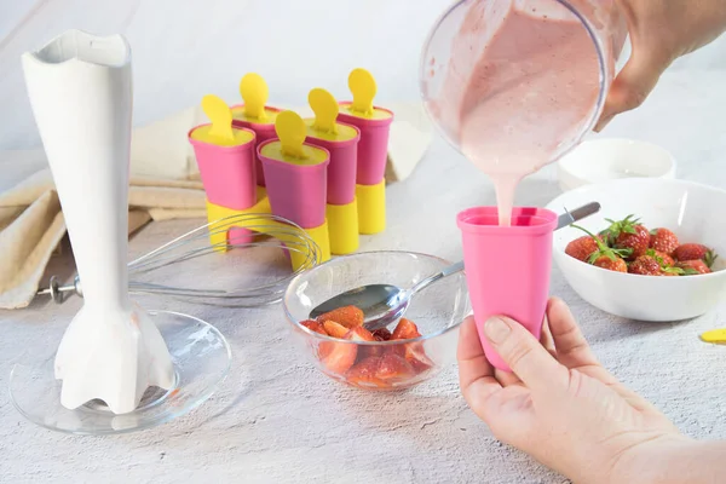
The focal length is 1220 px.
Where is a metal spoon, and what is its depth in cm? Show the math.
Location: (399, 299)
Edge pixels: (312, 318), (598, 209)
Size in pixels = sqrt((598 - 312)^2 + (318 - 209)^2) = 306 px
True size ≈ 18.3 cm
Depth = focal length * true size / size in pixels = 1220 * 18.3 / 306 = 73.0 cm
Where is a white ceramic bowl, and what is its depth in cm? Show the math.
Location: (614, 162)
Edge pixels: (558, 167), (673, 157)
Size in pixels = sqrt((673 - 558)^2 + (167 - 157)^2) = 115 px
True size ≈ 9.2 cm
Depth = focal length * true size / size in pixels = 1220 * 9.2 / 115 = 97.6 cm
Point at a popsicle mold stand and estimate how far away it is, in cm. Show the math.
Location: (298, 163)
Edge pixels: (194, 147), (382, 176)
Size in pixels = sqrt((382 - 194)^2 + (176 - 147)^2) = 190 px
True size ≈ 13.1 cm
Depth = focal length * true size / size in pixels = 1220 * 13.1 / 190 = 84.1 cm
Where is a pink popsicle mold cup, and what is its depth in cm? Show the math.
Location: (507, 268)
Edge pixels: (508, 370), (512, 211)
Size in pixels = sqrt((512 - 508)^2 + (370 - 211)^2) = 159 px
True size ≈ 8.1 cm
Depth = focal length * true size / size in pixels = 1220 * 8.1 / 159 = 62.2 cm
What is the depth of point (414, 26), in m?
1.329
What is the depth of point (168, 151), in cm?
97.4
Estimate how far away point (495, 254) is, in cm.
61.3
